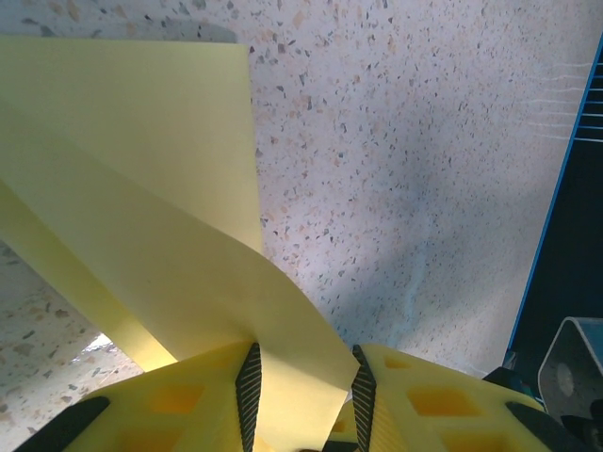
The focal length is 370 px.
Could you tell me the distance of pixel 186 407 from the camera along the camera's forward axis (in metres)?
0.074

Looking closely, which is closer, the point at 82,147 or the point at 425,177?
the point at 82,147

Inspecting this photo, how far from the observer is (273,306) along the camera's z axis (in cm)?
9.3

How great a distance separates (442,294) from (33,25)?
10.89 inches

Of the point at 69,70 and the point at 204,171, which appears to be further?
the point at 204,171

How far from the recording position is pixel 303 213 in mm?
140

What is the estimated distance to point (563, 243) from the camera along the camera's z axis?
1.838ft

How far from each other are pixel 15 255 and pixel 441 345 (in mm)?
310

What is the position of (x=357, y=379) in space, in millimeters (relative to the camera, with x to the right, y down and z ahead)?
(14, 38, 91)

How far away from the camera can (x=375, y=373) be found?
0.240ft

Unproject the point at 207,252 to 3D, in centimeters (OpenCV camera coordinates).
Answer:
(-2.3, 0.7, 9.1)

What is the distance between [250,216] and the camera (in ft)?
0.395

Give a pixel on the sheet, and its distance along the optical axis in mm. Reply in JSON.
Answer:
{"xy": [141, 188], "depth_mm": 86}

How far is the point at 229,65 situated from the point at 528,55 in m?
0.284

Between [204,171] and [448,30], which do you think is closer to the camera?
[204,171]

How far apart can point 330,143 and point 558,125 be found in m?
0.416

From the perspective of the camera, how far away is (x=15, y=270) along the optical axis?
3.05 inches

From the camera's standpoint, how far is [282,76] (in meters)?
0.116
